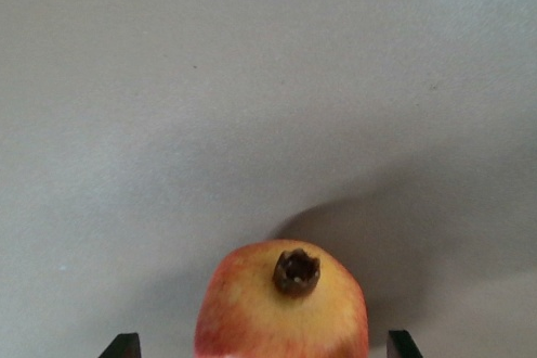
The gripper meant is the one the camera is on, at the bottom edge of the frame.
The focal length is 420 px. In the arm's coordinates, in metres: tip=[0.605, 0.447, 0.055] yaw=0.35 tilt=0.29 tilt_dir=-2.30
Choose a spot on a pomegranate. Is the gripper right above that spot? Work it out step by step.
Pomegranate: at (280, 336)
Going straight down, the gripper lands at: (265, 341)
Gap right in the image ≈ 0.009 m
Gap up in the image ≈ 0.010 m
Image right, in the arm's axes = (cos(yaw), sin(yaw)) = (cos(0.35), sin(0.35)) = (0.939, 0.343)
Image up, in the arm's axes = (-sin(yaw), cos(yaw)) = (-0.343, 0.939)
Move = gap right * image right + gap up * image up = 0.009 * (0.939, 0.343) + 0.010 * (-0.343, 0.939) = (0.005, 0.012) m
Target = tip + move = (0.605, 0.447) + (0.005, 0.012) = (0.610, 0.459) m
Distance to move = sqrt(0.005^2 + 0.012^2) = 0.013 m
Lined up (within 0.02 m)? 0.013 < 0.02, so yes
